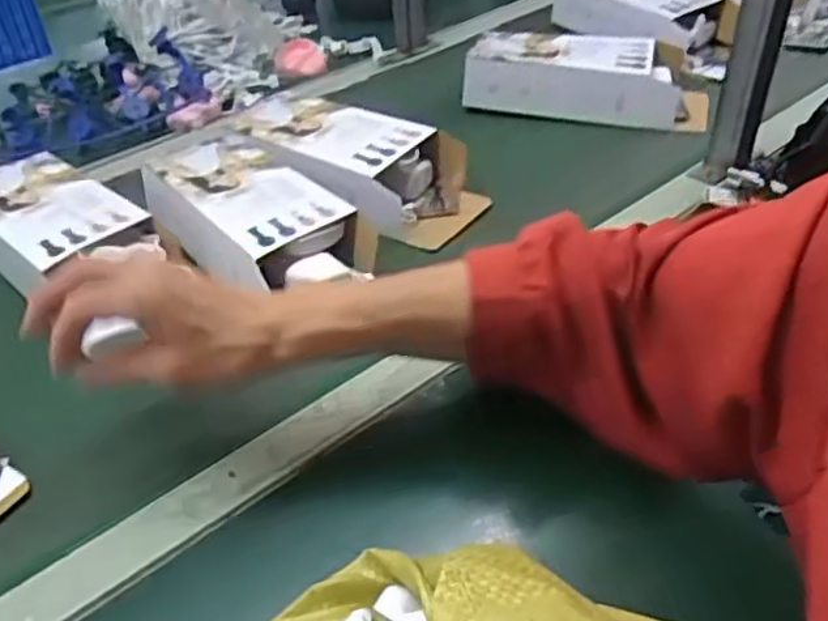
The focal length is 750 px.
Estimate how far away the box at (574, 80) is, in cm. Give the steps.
Edge pixels: (463, 75), (681, 87)
Actual span ≈ 23.1 cm
Span in pixels = sqrt((681 - 463)^2 + (87 - 75)^2) = 218 px
Distance = focal length * actual span / span in pixels = 750 * 23.1 / 218 = 79.5 cm
